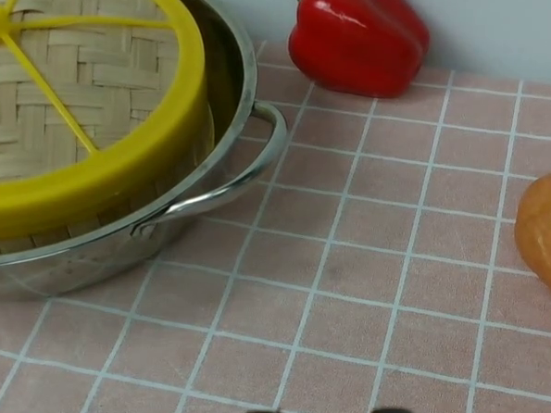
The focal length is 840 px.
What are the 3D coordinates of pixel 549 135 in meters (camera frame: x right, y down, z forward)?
(0.181, -0.047, 0.556)

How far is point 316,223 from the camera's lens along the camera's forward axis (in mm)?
518

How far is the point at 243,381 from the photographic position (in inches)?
17.41

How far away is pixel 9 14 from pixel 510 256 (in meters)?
0.32

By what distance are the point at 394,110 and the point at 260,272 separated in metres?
0.17

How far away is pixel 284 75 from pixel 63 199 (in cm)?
24.1

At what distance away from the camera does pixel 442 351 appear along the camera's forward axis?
17.53 inches

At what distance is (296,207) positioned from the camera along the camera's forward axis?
52.8cm

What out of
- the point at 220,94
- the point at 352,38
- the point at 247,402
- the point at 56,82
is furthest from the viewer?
the point at 352,38

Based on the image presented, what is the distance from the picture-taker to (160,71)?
1.597ft

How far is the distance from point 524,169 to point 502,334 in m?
0.13

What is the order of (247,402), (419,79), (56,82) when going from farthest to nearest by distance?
1. (419,79)
2. (56,82)
3. (247,402)

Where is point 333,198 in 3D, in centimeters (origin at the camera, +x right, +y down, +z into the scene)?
(3.7, -0.5, 53.1)

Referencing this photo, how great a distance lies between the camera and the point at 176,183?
0.48 metres

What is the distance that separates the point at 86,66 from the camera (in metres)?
0.48

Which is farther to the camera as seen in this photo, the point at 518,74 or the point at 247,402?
the point at 518,74

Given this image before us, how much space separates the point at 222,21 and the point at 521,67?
21.8 cm

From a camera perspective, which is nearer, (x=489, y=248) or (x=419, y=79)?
(x=489, y=248)

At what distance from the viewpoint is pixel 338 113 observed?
58.7 centimetres

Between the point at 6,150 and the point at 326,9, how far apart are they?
0.754ft

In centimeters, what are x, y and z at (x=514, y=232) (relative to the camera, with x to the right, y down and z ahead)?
(13.4, 1.5, 46.9)

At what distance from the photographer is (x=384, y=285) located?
1.573 feet
